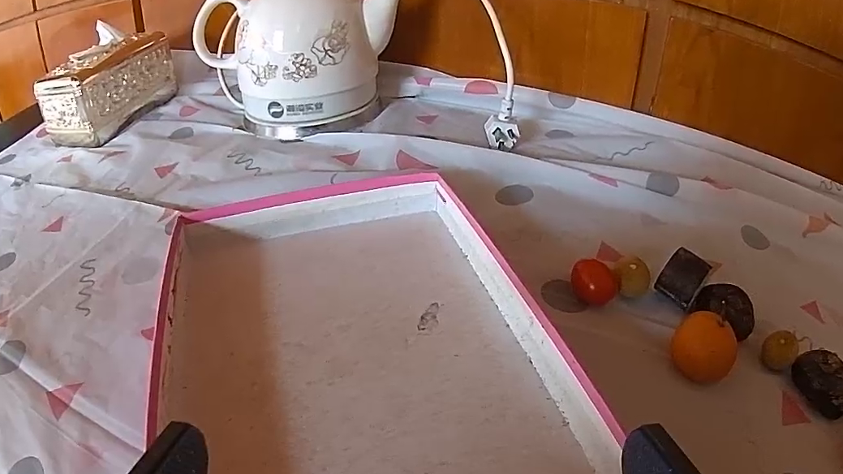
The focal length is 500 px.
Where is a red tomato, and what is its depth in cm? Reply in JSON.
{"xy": [595, 282], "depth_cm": 27.5}
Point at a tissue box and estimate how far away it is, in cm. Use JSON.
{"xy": [100, 88], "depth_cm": 46.9}
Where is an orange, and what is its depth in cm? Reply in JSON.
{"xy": [703, 345], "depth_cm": 23.1}
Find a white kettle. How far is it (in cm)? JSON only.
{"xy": [311, 40], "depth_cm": 41.3}
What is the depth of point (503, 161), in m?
0.395
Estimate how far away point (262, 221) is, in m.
0.324
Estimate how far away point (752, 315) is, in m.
0.259
